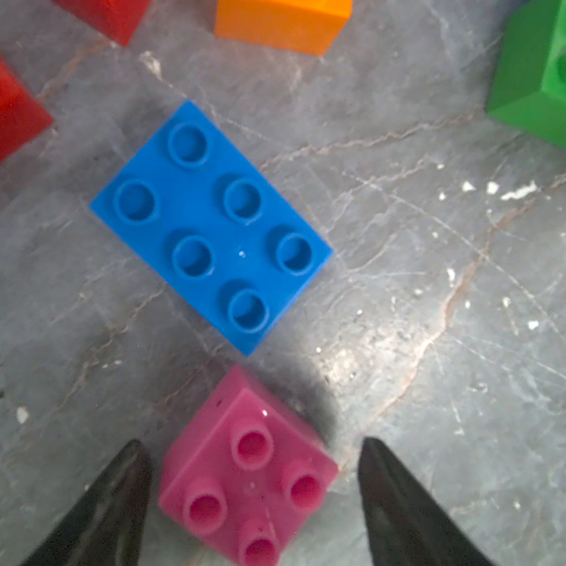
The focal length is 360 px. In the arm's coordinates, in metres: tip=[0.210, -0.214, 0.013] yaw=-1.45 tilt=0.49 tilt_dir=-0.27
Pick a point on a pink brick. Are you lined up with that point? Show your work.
Pink brick: pixel (246, 484)
Going straight down, the gripper lands at: (251, 452)
Gap right in the image: about -0.004 m
Gap up in the image: about -0.001 m
Image right, in the arm's axes = (cos(yaw), sin(yaw)) = (cos(-1.45), sin(-1.45)) = (0.121, -0.993)
Image up, in the arm's axes = (-sin(yaw), cos(yaw)) = (0.993, 0.121)
Move = gap right * image right + gap up * image up = -0.004 * (0.121, -0.993) + (-0.001) * (0.993, 0.121) = (-0.001, 0.004) m
Goal = tip + move = (0.210, -0.214) + (-0.001, 0.004) = (0.209, -0.210) m
Distance to move = sqrt((-0.001)^2 + 0.004^2) = 0.004 m
Lined up (within 0.02 m)? 0.004 < 0.02, so yes
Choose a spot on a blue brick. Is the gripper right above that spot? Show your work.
Blue brick: pixel (213, 227)
Going straight down, the gripper lands at: (251, 452)
Gap right in the image: about -0.011 m
Gap up in the image: about 0.055 m
Image right, in the arm's axes = (cos(yaw), sin(yaw)) = (cos(-1.45), sin(-1.45)) = (0.121, -0.993)
Image up, in the arm's axes = (-sin(yaw), cos(yaw)) = (0.993, 0.121)
Move = gap right * image right + gap up * image up = -0.011 * (0.121, -0.993) + 0.055 * (0.993, 0.121) = (0.053, 0.018) m
Goal = tip + move = (0.210, -0.214) + (0.053, 0.018) = (0.263, -0.196) m
Distance to move = sqrt(0.053^2 + 0.018^2) = 0.056 m
Lined up (within 0.02 m)? 0.056 >= 0.02, so no
